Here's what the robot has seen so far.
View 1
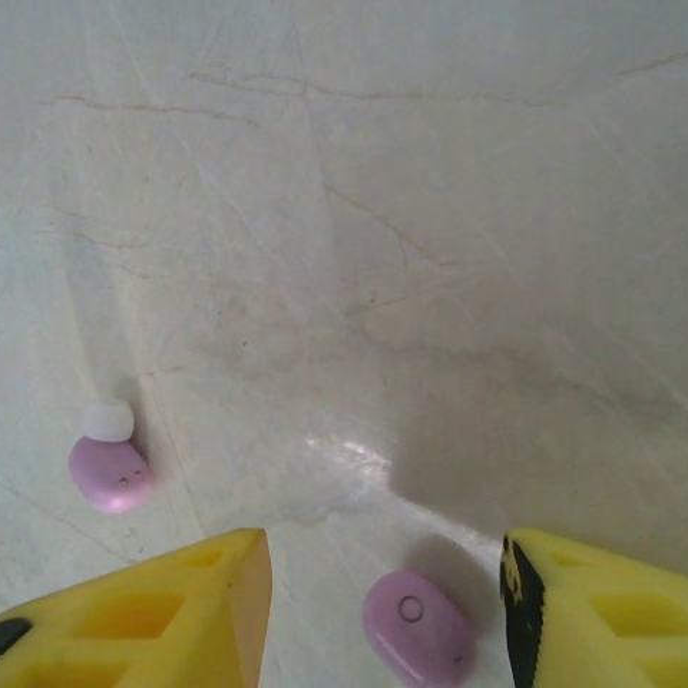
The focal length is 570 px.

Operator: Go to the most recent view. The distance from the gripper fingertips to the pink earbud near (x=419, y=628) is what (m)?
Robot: 0.015 m in a straight line.
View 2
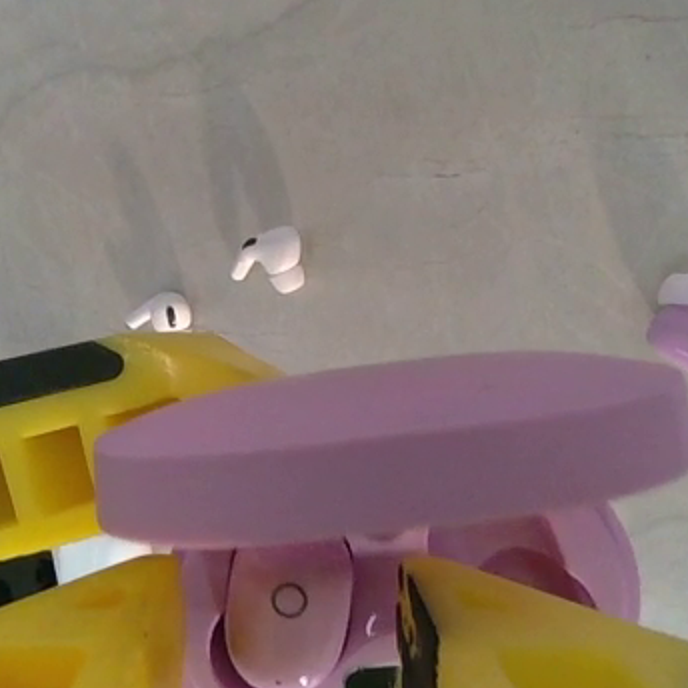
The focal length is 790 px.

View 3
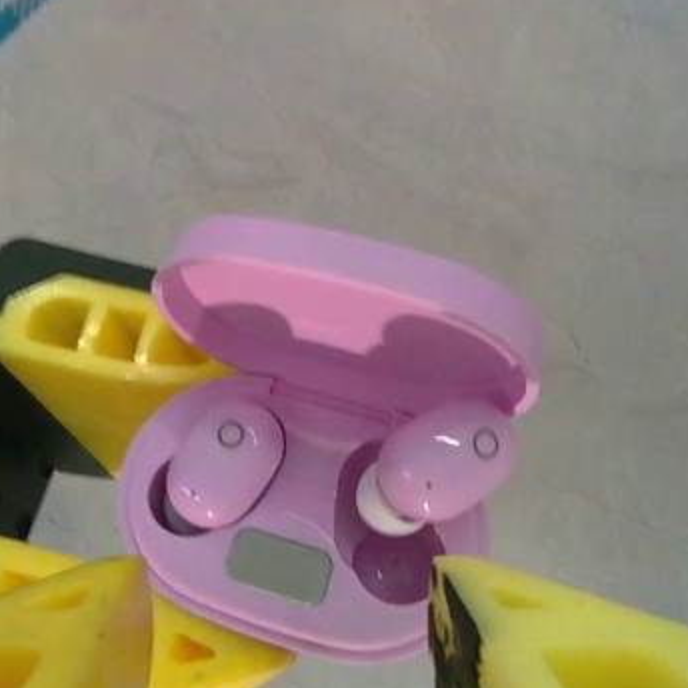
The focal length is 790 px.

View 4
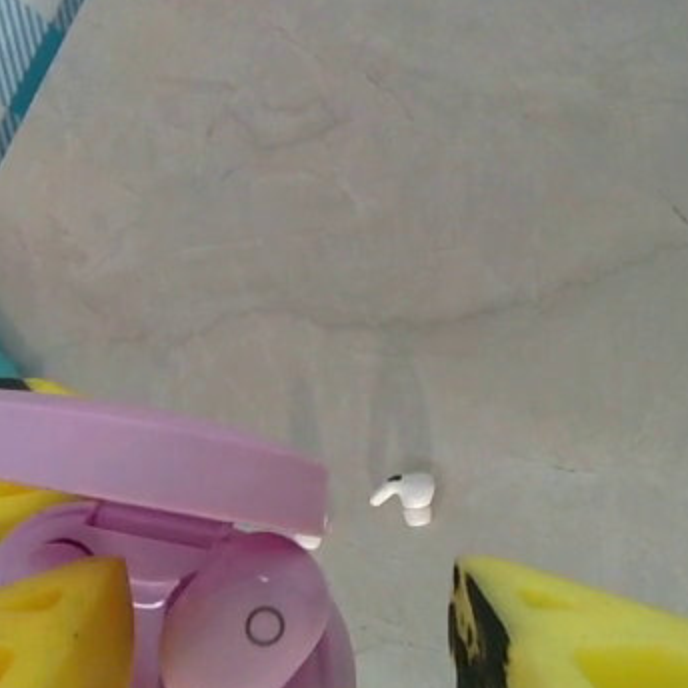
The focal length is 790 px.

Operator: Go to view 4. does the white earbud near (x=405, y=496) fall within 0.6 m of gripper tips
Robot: Yes
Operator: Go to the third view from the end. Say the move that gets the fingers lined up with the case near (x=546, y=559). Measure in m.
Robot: Move 0.032 m right and 0.001 m up to align with the case near (x=546, y=559).
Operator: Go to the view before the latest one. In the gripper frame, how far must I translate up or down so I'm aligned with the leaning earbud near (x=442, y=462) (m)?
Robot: 0.002 m up relative to the gripper axis.
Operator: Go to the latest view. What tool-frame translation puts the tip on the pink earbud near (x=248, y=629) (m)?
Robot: Shift 0.005 m left, 0.003 m down and 0.002 m back.
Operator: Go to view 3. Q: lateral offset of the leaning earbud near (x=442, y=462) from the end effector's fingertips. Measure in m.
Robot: I'd say 0.022 m right.
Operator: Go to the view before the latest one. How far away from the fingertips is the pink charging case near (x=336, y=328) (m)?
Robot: Looks like 0.045 m.
